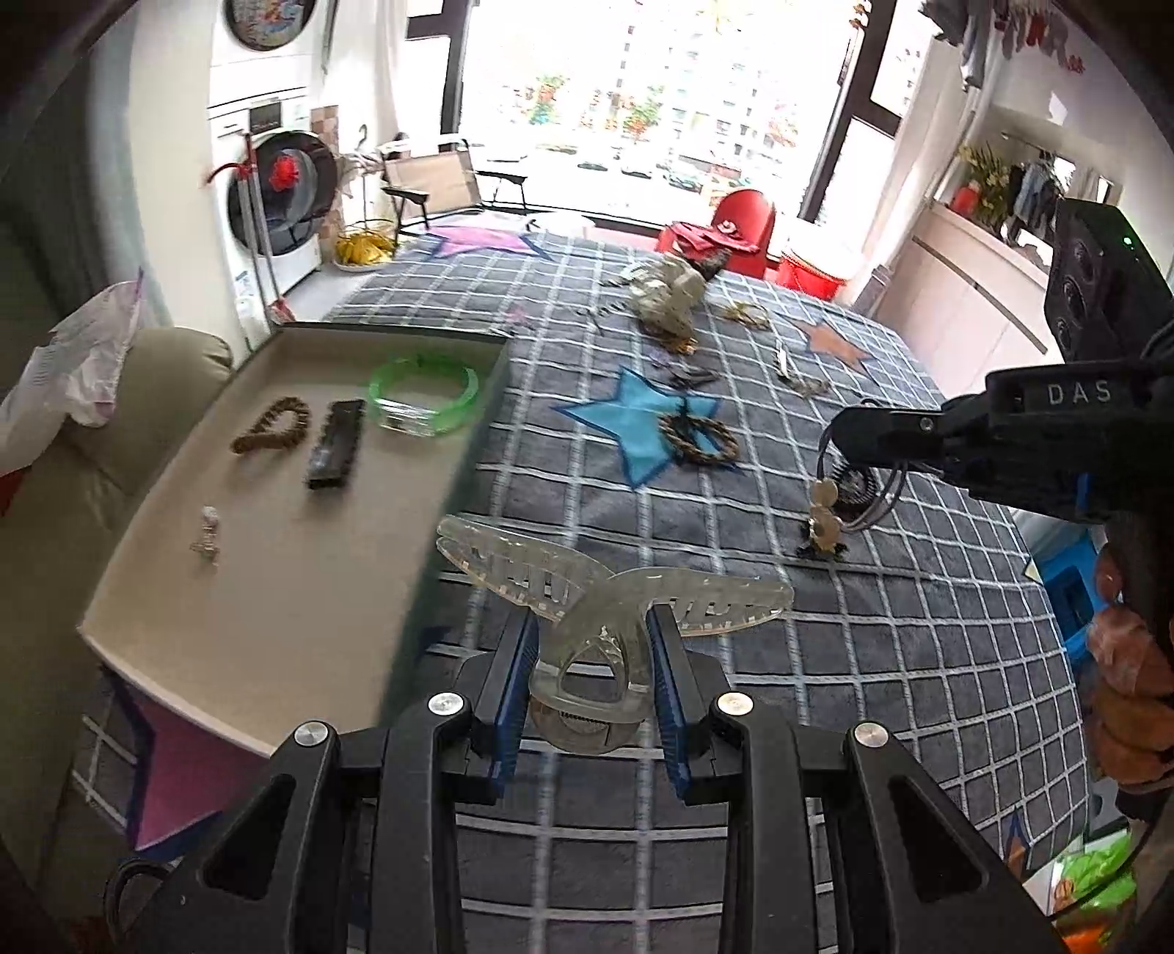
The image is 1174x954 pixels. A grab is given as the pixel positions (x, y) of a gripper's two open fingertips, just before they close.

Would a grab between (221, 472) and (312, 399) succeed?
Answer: Yes

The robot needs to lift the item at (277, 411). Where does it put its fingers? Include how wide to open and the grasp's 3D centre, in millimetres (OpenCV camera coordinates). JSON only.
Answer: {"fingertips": [[233, 476], [310, 402]], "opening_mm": 80, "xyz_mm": [-219, -45, 253]}

